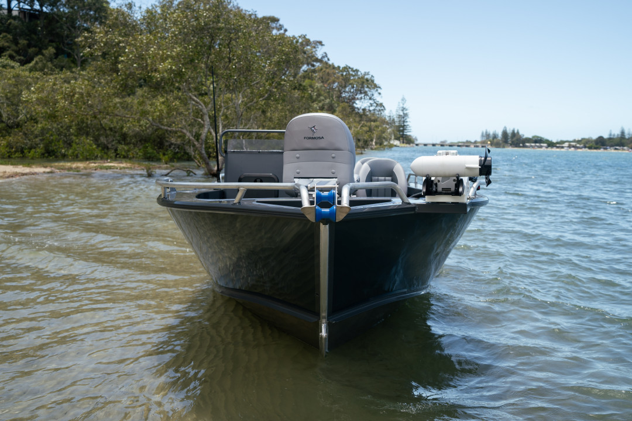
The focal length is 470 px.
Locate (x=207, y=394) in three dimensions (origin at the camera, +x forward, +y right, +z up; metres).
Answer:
(3.50, -0.80, -1.36)

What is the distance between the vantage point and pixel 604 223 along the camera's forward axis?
12203mm

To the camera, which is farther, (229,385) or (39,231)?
(39,231)

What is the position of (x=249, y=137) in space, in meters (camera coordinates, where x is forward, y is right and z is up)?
(21.27, -2.99, 3.31)

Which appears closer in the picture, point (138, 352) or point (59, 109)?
point (138, 352)

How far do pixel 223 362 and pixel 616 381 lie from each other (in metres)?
3.31

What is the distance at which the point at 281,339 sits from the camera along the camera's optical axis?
450 centimetres

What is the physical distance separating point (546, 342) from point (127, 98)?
25.9 meters

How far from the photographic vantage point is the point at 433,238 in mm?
4586

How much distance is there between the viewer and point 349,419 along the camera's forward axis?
10.7ft

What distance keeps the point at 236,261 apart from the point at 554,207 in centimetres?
1403

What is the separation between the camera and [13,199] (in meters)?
12.4

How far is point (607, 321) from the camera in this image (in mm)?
5305

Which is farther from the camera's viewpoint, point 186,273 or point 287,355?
point 186,273

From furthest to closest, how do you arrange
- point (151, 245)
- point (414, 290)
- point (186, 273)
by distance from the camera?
point (151, 245), point (186, 273), point (414, 290)

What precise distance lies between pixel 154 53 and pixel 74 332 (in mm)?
14518

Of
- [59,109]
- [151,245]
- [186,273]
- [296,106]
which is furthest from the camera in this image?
[296,106]

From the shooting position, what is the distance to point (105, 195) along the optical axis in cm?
1428

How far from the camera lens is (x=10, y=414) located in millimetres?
3127

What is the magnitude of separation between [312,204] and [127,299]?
3068mm

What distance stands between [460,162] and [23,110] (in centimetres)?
3012

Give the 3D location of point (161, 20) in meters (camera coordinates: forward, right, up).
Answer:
(18.89, -6.17, 7.60)

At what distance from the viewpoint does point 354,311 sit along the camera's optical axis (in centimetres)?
411
